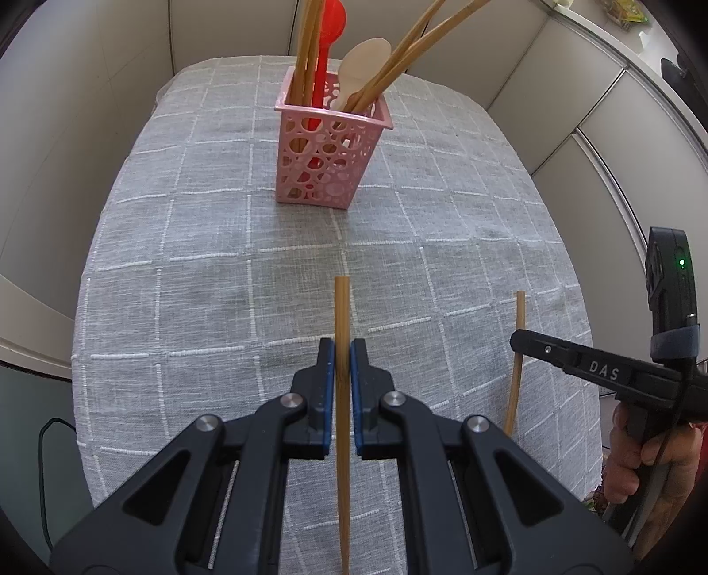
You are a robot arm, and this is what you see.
the depth at the pale wooden spoon @ 359,67, in millimeters? Just the number.
148
What depth would a depth sensor at the camera report for the grey checked tablecloth @ 199,273, in millimeters? Just the number.
165
How far back from the lens is the pink perforated holder @ 329,155, in millimeters? Just the number.
167
What's the camera's distance to the bamboo chopstick @ 341,309, in millimeters? Just the number.
119
Does the point at 512,473 fall at a range of less than 20 millimetres from the camera? Write 1 for yes and 0 for no.
0
